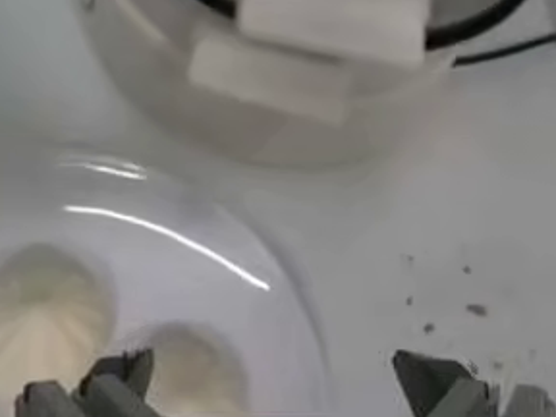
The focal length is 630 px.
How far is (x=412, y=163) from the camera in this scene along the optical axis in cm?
48.0

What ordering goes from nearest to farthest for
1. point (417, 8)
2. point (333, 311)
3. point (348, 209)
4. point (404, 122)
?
point (417, 8) → point (333, 311) → point (348, 209) → point (404, 122)

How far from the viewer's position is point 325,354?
40.3 cm

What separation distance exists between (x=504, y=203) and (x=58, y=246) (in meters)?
0.324

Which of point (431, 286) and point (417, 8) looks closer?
point (417, 8)

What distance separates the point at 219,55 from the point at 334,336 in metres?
0.198

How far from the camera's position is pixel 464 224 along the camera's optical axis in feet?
1.537

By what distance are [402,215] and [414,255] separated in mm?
31

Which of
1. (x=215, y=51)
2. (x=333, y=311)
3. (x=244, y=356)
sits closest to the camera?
(x=215, y=51)

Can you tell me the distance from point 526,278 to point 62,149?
0.337m

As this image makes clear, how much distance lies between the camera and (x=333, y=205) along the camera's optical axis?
448 millimetres

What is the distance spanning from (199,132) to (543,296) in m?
0.270

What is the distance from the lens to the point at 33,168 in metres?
0.377

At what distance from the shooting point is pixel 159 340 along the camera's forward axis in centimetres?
37.5

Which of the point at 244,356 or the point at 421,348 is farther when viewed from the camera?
the point at 421,348

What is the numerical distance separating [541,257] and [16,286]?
0.363 m

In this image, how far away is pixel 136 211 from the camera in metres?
0.391

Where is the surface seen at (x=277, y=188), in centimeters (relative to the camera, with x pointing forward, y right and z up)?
(44.3, -0.1, 1.4)

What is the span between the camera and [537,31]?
0.570m

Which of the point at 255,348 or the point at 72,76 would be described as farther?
the point at 72,76

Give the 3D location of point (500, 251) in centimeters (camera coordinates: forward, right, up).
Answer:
(46.7, 16.1, -3.2)

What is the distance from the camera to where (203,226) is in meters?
0.395

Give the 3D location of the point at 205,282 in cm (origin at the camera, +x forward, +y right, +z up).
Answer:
(39.0, -4.5, -4.6)
